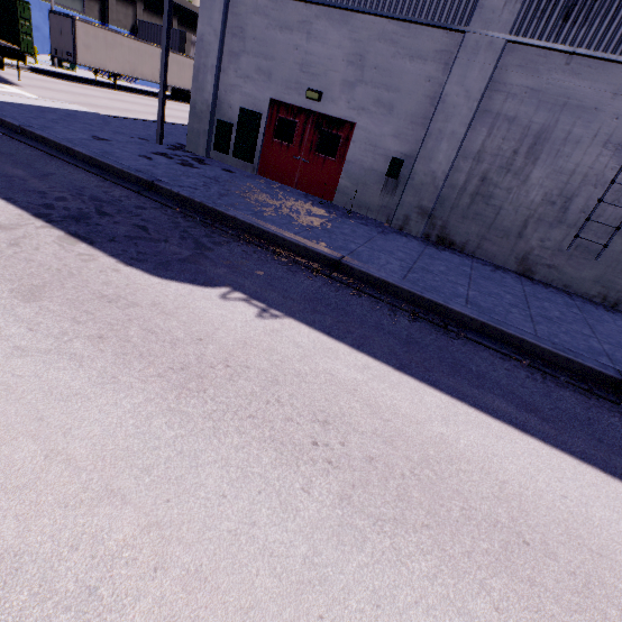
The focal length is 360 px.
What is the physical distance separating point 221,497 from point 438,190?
32.0ft

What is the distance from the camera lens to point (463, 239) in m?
10.5

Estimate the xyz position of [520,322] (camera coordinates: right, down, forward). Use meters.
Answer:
(3.89, 0.22, 6.92)

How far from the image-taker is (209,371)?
386 cm

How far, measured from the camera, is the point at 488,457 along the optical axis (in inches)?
156

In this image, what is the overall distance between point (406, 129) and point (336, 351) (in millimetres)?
7989

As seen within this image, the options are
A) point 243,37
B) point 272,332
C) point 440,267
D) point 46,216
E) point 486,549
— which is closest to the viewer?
point 486,549

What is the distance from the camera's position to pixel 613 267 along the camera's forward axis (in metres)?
9.37

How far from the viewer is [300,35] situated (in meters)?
10.3

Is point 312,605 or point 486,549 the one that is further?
point 486,549

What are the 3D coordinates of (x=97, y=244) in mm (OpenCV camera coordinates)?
(-3442, -1072, 5593)

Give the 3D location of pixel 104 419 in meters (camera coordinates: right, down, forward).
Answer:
(-1.77, 0.93, 3.00)

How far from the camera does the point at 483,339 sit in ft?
20.7

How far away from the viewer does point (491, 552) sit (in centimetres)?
301

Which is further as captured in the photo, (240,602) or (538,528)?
(538,528)

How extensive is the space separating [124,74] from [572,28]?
1239 inches

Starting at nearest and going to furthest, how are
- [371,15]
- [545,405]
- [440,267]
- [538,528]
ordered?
[538,528] → [545,405] → [440,267] → [371,15]

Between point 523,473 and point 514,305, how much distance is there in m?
4.63

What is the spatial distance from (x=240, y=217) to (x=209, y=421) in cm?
550

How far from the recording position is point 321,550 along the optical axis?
2621 millimetres

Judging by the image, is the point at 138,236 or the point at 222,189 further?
the point at 222,189

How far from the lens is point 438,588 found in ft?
8.67

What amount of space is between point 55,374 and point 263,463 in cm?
210
